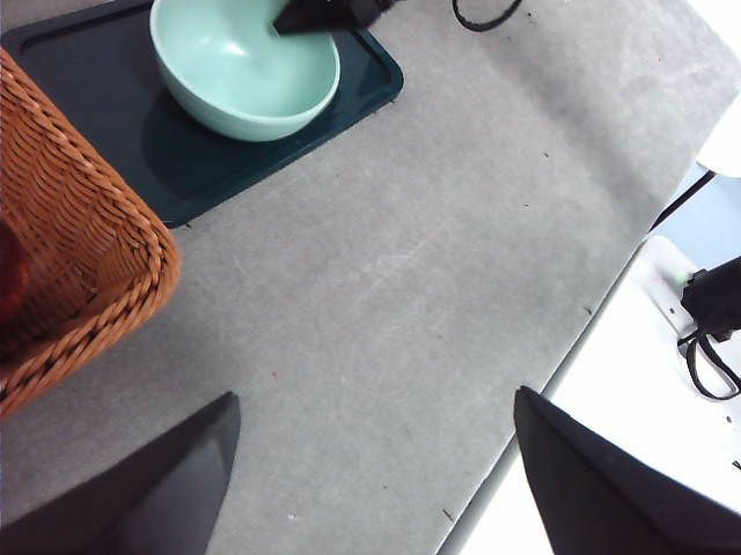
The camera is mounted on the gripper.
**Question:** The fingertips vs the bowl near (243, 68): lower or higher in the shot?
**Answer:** Lower.

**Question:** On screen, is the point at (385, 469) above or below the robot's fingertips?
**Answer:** Below.

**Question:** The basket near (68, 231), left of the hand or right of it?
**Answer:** Left.

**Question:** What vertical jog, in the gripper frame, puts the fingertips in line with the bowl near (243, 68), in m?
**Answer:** Up by 0.080 m.

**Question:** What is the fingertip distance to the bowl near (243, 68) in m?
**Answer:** 0.349 m.

